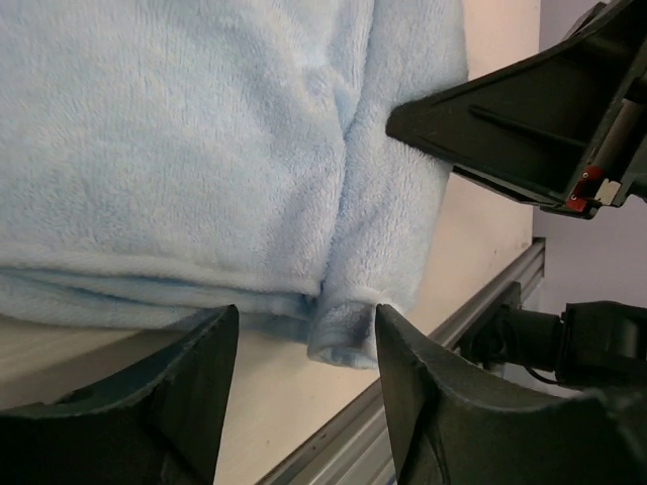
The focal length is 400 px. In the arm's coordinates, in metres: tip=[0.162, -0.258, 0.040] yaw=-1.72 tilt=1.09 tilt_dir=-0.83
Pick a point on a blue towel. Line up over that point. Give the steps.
Blue towel: pixel (198, 157)
Spot straight below the gripper: (263, 301)
Gap right in the picture ≈ -0.034 m
Gap up in the picture ≈ 0.056 m
Picture right, in the arm's axes = (cos(yaw), sin(yaw)) = (cos(-1.72), sin(-1.72)) = (-0.149, -0.989)
Picture up, in the arm's axes = (-sin(yaw), cos(yaw)) = (0.989, -0.149)
Move = gap right × picture right + gap up × picture up = -0.034 × (-0.149, -0.989) + 0.056 × (0.989, -0.149) = (0.060, 0.025) m
Goal = tip + move = (0.162, -0.258) + (0.060, 0.025) = (0.222, -0.233) m
Distance to move = √(0.060² + 0.025²) = 0.065 m
Lined up to begin with (within 0.02 m)? 0.065 ≥ 0.02, so no
